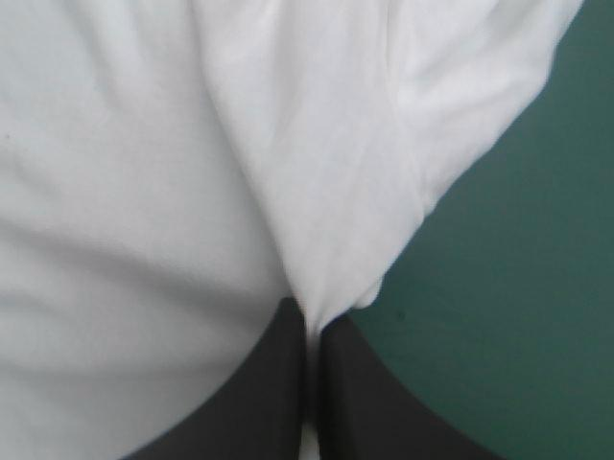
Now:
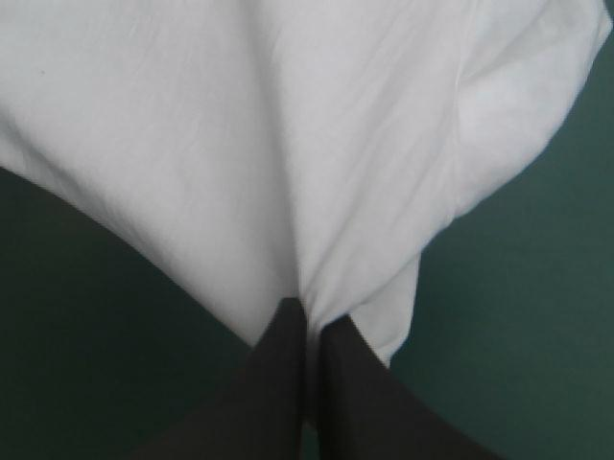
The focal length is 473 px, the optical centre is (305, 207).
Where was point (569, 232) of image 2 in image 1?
[441, 337]
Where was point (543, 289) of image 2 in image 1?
[424, 390]
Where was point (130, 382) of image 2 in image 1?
out of view
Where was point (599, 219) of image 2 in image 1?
[464, 324]
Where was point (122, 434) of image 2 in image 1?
out of view
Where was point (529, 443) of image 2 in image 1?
out of view
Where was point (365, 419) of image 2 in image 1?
on the gripper
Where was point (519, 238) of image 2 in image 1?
[399, 346]
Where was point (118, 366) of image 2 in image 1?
out of view
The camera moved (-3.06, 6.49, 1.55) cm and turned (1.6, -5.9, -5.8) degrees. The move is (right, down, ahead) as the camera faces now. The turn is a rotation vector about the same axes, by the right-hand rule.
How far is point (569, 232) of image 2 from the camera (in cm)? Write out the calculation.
Same point in image 1: (441, 337)
Lens distortion: small
With the camera's turn undone = (441, 337) rotated by (-1.6, 5.9, 5.8) degrees = (482, 372)
Parallax in y = 372 - 232 = 140 px
Pixels from centre = 372 - 207 = 165 px
Depth = (focal length * move down - pixels from centre * move ahead) / parallax = (473 * 6.49 - 165 * 1.55) / 140 = (3069.77 - 255.75) / 140 = 2814.02 / 140 = 20.1 cm
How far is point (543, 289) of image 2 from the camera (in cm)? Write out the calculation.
Same point in image 1: (424, 390)
Lens distortion: small
With the camera's turn undone = (424, 390) rotated by (-1.6, 5.9, 5.8) degrees = (458, 425)
Parallax in y = 425 - 289 = 136 px
Pixels from centre = 425 - 207 = 218 px
Depth = (focal length * move down - pixels from centre * move ahead) / parallax = (473 * 6.49 - 218 * 1.55) / 136 = (3069.77 - 337.9) / 136 = 2731.87 / 136 = 20.1 cm
